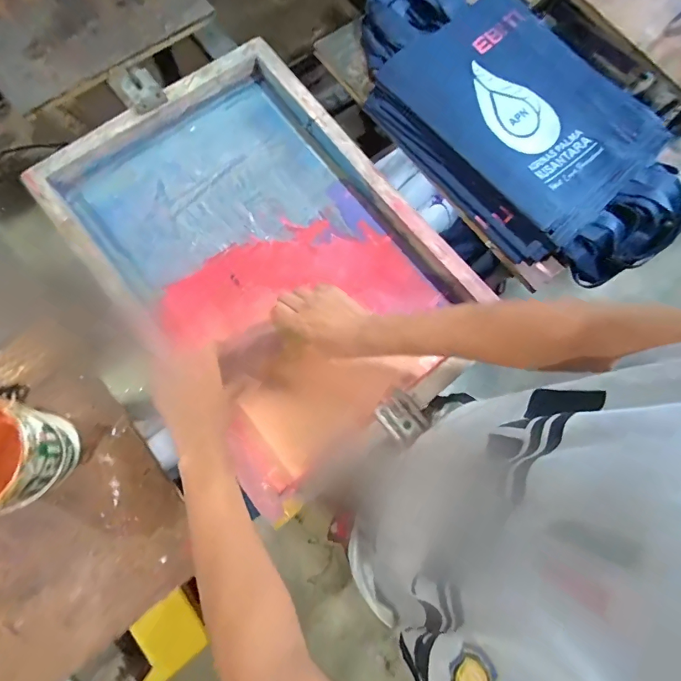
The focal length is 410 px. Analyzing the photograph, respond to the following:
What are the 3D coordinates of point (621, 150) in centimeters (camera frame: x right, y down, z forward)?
(47.7, -32.4, 69.2)

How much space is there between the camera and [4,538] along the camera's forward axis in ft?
1.771

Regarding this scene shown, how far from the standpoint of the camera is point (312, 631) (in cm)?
122.8

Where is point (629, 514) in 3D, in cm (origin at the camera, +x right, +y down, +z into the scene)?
(15.3, 9.2, 21.5)

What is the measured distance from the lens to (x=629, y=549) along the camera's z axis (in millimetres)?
201

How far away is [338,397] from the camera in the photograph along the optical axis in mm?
608

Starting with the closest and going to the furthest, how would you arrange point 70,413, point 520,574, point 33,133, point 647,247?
point 520,574 → point 70,413 → point 647,247 → point 33,133

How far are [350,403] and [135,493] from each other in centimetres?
31.7

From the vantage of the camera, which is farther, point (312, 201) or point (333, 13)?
point (333, 13)

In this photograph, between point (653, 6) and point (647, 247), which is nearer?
point (647, 247)

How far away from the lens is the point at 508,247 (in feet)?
2.206

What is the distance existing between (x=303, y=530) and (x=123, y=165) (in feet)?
4.127

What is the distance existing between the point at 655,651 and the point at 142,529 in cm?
56.5

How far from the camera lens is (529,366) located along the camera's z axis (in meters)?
0.430

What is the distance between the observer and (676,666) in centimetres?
15.9

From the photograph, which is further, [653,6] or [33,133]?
[33,133]

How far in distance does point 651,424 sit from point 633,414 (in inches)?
0.76

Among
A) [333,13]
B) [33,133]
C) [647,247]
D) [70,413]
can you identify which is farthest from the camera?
[33,133]

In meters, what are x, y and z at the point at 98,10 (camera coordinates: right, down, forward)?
(-0.455, -0.619, 0.763)

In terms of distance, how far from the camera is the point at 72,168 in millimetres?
644

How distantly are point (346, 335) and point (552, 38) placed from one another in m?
0.708

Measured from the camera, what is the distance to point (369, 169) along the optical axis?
65.6 centimetres

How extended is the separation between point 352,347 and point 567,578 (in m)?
0.321
